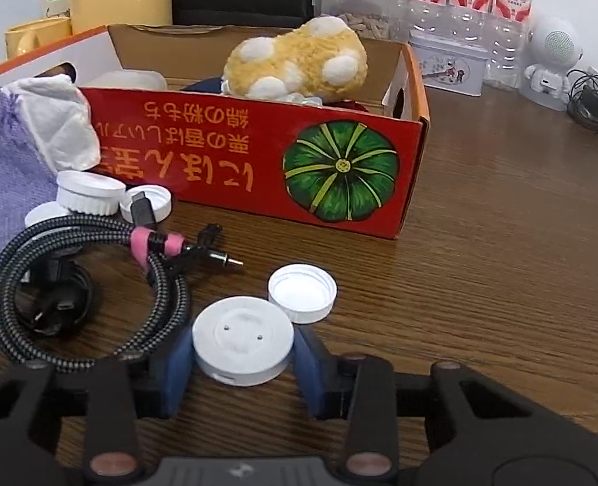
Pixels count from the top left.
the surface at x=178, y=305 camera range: 17.4 cm.
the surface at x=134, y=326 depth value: 17.5 cm.
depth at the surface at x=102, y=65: 40.5 cm.
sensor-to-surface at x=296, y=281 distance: 19.3 cm.
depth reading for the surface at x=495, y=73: 56.0 cm.
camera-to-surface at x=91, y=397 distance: 7.1 cm.
